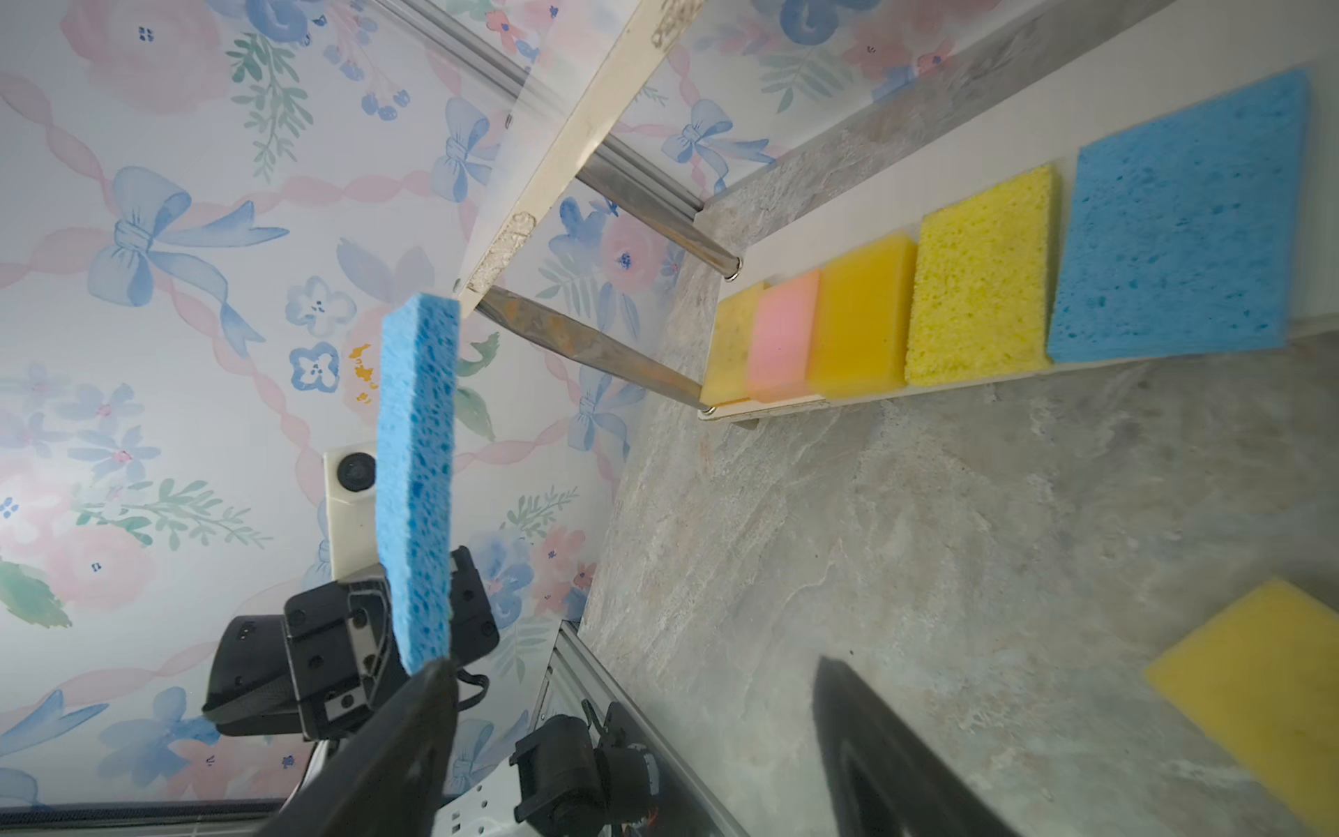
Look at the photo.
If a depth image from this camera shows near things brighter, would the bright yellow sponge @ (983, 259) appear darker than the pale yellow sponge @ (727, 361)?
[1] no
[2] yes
1
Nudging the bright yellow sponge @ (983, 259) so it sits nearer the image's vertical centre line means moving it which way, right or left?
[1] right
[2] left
2
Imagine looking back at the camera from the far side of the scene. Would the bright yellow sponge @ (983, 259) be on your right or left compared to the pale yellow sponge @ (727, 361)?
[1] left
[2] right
1
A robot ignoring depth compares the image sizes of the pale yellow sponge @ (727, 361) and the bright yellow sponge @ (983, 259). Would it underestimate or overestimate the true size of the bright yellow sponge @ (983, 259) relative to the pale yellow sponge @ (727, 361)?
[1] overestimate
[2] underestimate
1
